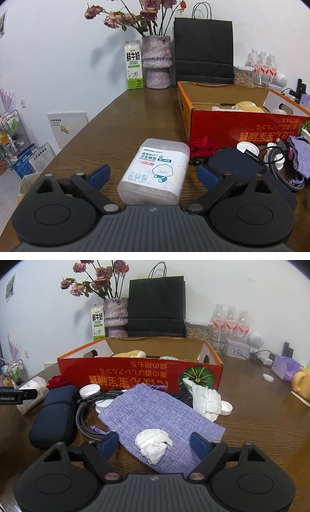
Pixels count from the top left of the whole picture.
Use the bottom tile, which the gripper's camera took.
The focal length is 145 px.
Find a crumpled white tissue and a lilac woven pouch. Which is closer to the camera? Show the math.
Crumpled white tissue: pixel (153, 444), depth ≈ 14.8 cm
Lilac woven pouch: pixel (155, 413), depth ≈ 18.8 cm
Comparison: 14.8 < 18.8
Answer: crumpled white tissue
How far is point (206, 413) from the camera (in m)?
0.194
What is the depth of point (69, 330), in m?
0.819
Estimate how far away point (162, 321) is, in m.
0.560
